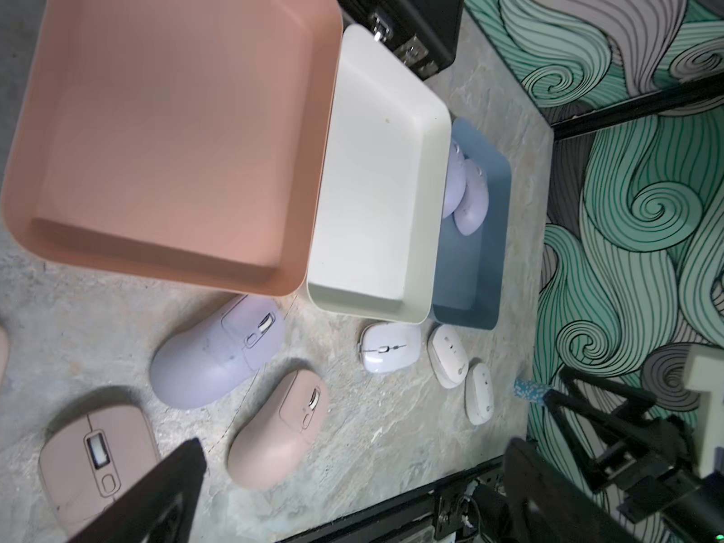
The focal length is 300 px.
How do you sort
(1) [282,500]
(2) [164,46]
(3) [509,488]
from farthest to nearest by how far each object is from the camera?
1. (1) [282,500]
2. (2) [164,46]
3. (3) [509,488]

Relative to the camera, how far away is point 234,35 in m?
0.266

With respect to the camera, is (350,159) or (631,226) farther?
(631,226)

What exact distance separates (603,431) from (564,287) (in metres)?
0.566

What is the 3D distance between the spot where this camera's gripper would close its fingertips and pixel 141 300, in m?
0.212

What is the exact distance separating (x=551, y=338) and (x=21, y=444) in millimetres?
888

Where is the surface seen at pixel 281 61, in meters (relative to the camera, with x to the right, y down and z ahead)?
(-0.078, -0.190, 0.295)

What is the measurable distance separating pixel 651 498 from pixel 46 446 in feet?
1.418

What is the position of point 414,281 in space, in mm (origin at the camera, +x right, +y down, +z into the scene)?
(69, 13, 407)

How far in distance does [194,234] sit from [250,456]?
18.3 cm

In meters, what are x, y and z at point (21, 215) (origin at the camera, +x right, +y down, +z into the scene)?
(-0.197, -0.031, 0.170)

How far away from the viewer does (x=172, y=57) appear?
23.6 cm

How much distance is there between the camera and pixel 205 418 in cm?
25.5

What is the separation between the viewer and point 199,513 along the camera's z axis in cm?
25.2

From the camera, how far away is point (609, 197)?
717 mm

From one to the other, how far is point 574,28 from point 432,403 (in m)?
0.671

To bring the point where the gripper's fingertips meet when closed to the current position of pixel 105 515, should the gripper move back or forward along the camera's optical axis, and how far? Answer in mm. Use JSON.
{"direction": "back", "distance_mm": 31}

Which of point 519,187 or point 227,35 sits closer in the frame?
point 227,35

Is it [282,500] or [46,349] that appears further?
[282,500]

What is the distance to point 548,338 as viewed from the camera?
29.84 inches

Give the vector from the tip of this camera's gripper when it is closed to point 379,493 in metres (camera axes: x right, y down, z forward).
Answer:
(0.026, 0.218, 0.297)

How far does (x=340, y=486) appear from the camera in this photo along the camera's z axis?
1.144ft

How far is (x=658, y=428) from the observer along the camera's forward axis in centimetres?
26.8

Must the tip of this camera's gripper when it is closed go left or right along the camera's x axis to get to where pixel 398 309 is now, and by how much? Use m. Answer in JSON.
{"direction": "right", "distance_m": 0.050}

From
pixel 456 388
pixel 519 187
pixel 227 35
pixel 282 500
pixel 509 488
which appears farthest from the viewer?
pixel 519 187

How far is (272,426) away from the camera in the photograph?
10.37 inches

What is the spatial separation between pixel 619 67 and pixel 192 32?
78.8 centimetres
